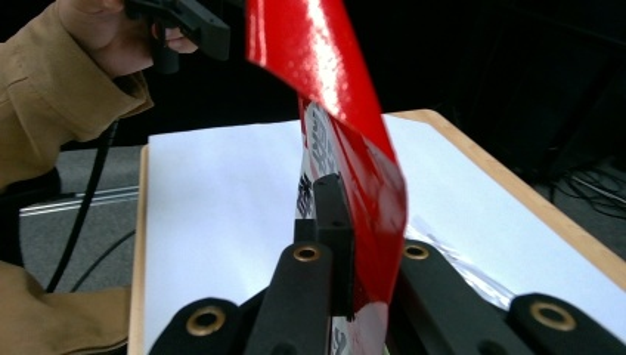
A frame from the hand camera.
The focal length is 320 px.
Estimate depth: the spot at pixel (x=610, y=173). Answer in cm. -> 173.5 cm, roughly.
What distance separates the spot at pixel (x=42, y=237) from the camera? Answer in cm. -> 112.8 cm, roughly.
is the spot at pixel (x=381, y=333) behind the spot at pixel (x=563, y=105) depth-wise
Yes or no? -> no
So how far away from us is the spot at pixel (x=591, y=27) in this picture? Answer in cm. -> 116.3 cm or so.
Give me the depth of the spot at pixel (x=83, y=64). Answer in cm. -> About 28.8 cm from the camera.
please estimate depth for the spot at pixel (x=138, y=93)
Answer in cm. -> About 34.5 cm.
